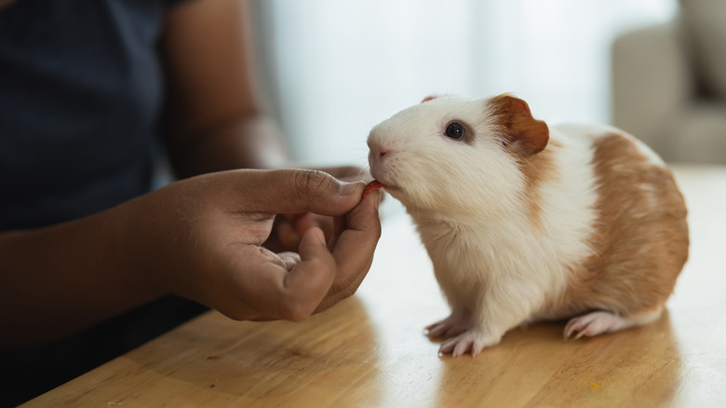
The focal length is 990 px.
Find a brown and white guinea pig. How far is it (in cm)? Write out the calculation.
Location: (532, 217)
Edge pixels: (368, 144), (675, 281)
Span in pixels = √((675 - 368)² + (281 - 144)²) = 336 px
Physical span ≈ 19.0 cm
Distance from the camera = focal length × physical span / span in pixels = 990 × 19.0 / 336 = 56.0 cm
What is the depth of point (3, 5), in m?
0.71
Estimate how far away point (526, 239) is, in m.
0.55
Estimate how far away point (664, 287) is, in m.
0.58
